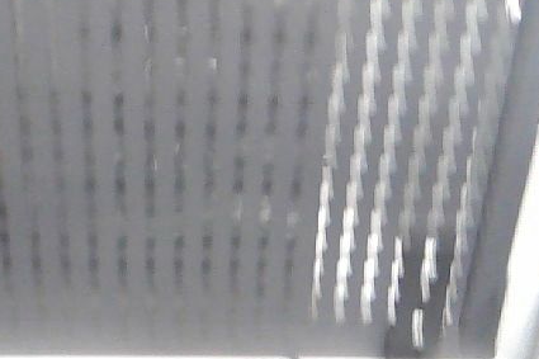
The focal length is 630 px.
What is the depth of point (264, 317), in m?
0.38
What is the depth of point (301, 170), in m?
0.34
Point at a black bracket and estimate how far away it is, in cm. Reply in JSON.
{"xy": [414, 336], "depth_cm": 37.7}
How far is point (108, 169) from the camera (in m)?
0.34
